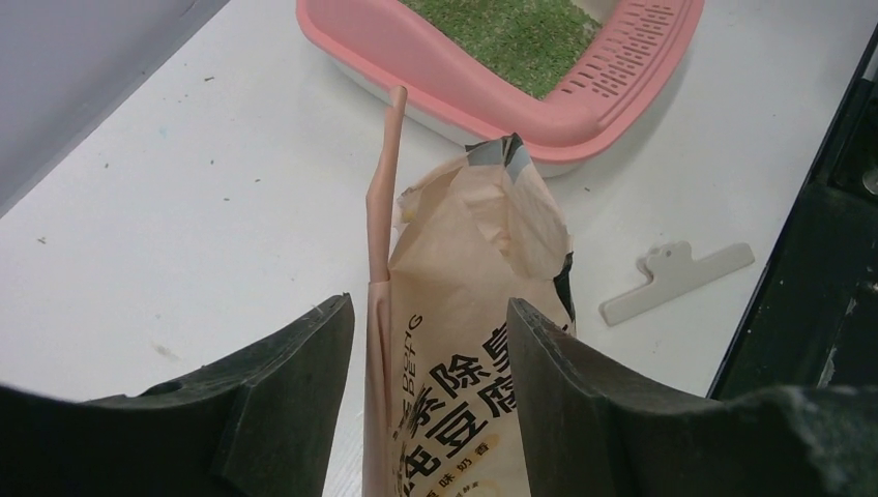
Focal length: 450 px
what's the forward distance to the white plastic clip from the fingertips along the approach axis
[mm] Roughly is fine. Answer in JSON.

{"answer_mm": 161}

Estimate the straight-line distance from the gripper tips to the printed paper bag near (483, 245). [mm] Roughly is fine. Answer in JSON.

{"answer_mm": 45}

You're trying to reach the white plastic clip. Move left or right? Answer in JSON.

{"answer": "right"}

